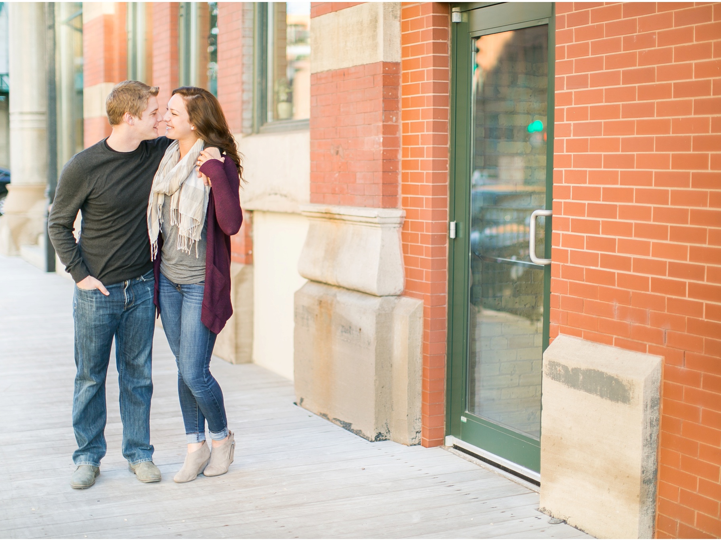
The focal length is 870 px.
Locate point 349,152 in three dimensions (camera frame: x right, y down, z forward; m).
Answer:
(-0.07, -0.76, 5.62)

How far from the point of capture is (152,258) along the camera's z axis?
4493 mm

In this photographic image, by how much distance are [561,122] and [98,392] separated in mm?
2714

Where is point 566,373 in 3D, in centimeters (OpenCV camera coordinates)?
(94, 47, 399)

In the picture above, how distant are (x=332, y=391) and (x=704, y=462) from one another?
275cm

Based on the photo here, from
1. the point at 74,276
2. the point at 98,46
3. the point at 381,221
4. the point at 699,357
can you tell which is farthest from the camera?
the point at 98,46

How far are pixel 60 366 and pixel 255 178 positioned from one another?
2.30 meters

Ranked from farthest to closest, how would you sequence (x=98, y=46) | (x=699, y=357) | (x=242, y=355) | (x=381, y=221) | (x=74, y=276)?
1. (x=98, y=46)
2. (x=242, y=355)
3. (x=381, y=221)
4. (x=74, y=276)
5. (x=699, y=357)

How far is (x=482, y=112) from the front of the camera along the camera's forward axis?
4.93 meters

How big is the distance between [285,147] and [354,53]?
1.60m

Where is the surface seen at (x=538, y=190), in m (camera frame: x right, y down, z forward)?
(0.93, -0.42, 4.55)

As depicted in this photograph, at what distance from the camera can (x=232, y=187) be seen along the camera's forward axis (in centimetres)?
434

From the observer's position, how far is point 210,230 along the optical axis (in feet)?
14.1

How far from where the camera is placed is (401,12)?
17.2 feet

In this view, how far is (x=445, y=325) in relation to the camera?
5215 mm

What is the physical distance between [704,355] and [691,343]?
0.24 feet

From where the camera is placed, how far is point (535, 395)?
4.66 meters

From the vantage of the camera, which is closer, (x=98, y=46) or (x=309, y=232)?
(x=309, y=232)

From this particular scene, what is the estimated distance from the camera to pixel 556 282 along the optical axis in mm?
4166

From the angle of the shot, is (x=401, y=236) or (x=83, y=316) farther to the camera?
(x=401, y=236)

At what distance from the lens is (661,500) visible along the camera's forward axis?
3.68m

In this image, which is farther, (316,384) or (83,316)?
(316,384)

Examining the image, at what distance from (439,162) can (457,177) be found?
0.44ft
